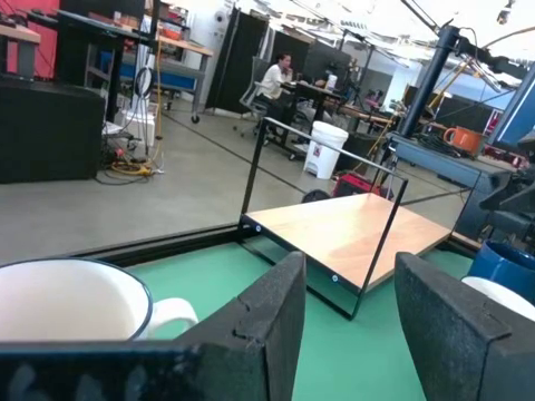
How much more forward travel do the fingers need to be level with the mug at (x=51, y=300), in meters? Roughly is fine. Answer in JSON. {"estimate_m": 0.05}
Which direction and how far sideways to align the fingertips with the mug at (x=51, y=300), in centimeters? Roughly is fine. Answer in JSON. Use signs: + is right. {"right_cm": -14}
